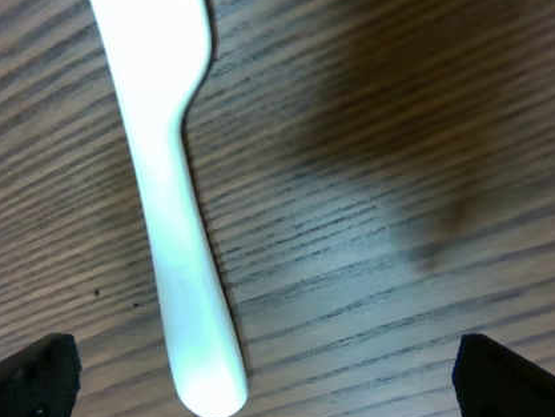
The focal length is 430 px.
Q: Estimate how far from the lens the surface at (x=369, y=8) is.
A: 8.4 centimetres
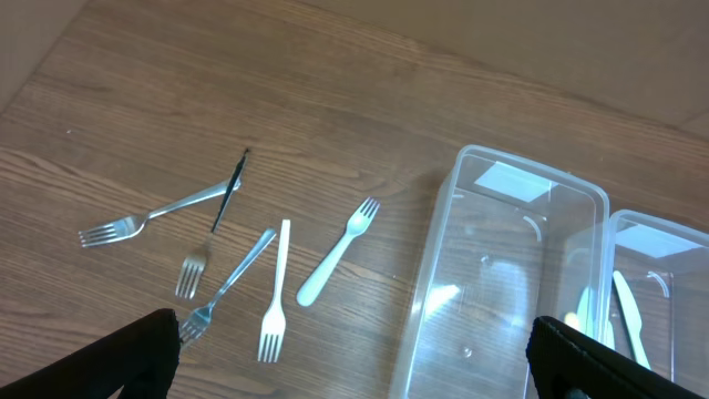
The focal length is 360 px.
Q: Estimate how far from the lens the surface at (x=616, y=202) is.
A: 53.1 centimetres
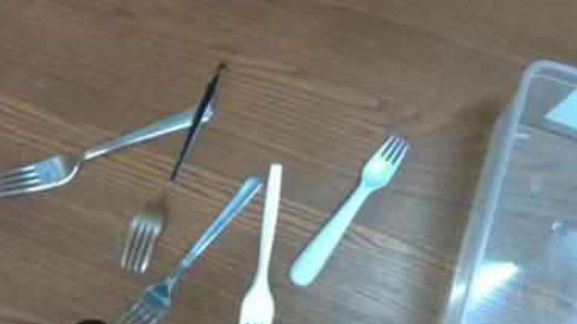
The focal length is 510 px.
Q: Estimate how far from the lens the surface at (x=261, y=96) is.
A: 48.7 centimetres
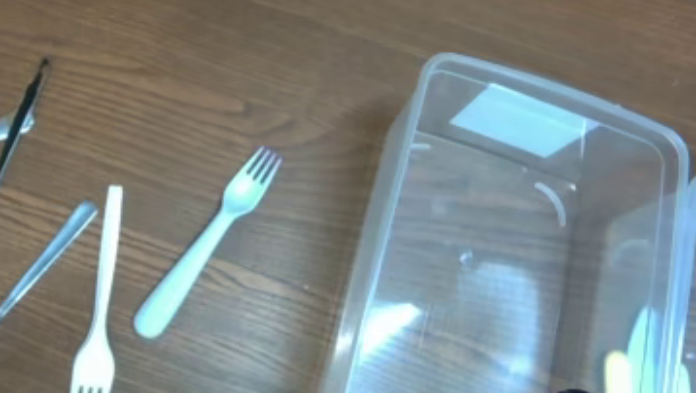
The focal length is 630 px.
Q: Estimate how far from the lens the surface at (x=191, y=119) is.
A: 46.6 centimetres
